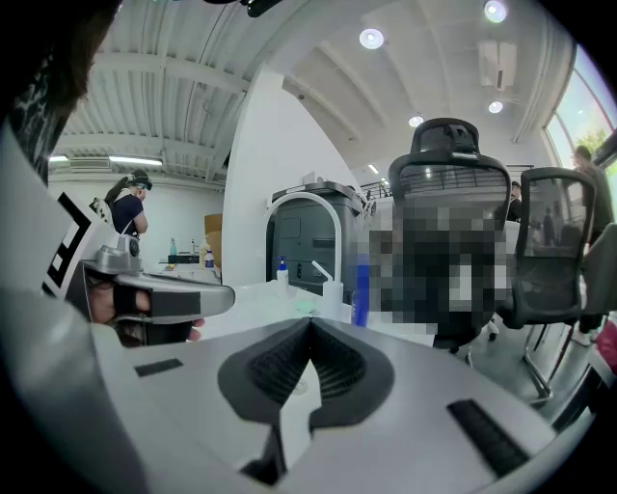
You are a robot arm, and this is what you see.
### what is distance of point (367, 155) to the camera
501.0 cm

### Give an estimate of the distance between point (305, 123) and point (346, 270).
303.0 cm

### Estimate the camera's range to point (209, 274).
94.8 cm

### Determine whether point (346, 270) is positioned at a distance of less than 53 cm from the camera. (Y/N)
N

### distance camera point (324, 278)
76.1 cm

